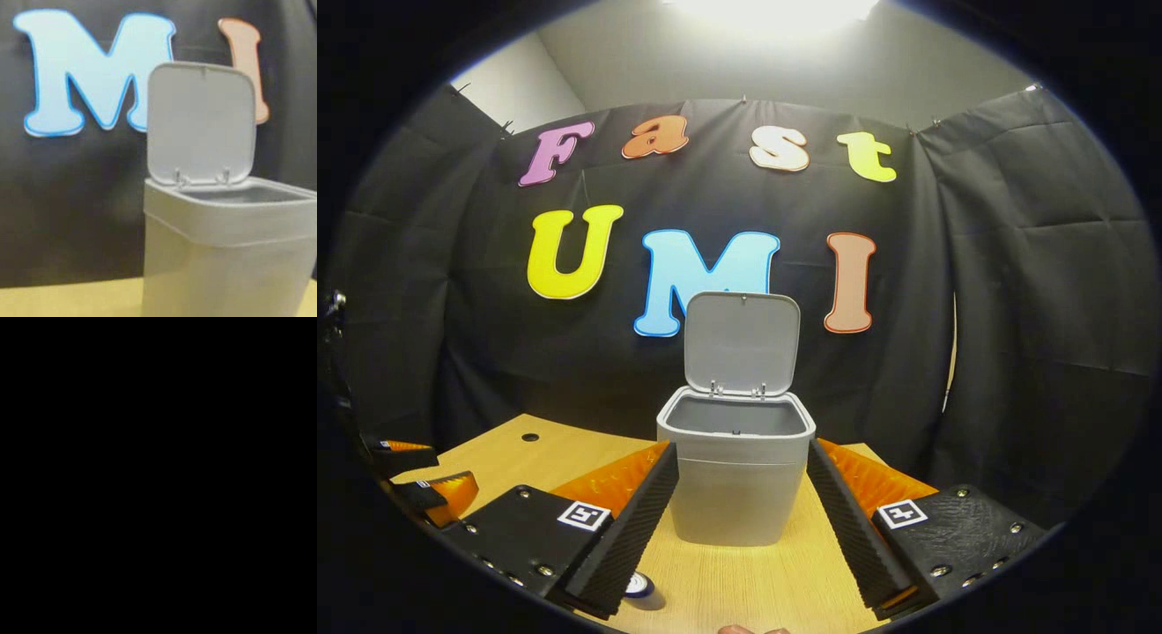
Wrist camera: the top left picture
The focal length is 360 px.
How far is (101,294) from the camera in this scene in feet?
2.435

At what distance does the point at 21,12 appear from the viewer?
2.461ft

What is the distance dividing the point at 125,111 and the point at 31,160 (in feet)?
0.891

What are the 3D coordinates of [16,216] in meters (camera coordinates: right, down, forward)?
(-0.322, 0.151, 0.745)

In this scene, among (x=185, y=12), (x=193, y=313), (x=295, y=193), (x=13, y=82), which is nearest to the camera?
(x=193, y=313)

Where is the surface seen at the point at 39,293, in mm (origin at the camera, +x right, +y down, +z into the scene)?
(-255, 348, 707)

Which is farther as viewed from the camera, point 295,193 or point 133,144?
point 133,144

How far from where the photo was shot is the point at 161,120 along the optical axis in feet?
1.941

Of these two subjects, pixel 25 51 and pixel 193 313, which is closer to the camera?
pixel 193 313

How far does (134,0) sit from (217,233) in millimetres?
772

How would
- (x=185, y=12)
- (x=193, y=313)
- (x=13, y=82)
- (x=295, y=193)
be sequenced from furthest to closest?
(x=185, y=12)
(x=13, y=82)
(x=295, y=193)
(x=193, y=313)

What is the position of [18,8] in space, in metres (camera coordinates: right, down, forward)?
(-0.290, -0.429, 0.746)

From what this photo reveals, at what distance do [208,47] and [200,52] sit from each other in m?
0.041

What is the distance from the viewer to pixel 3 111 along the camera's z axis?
28.47 inches

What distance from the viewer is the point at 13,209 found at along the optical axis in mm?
741

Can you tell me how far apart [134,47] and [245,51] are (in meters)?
0.411

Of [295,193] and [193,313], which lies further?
[295,193]

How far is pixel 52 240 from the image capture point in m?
0.789

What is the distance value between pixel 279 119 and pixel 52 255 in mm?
863

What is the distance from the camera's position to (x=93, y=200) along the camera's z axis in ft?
2.707

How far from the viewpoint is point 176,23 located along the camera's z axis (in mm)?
963

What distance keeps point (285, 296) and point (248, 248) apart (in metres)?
0.122

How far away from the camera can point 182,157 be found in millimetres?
611
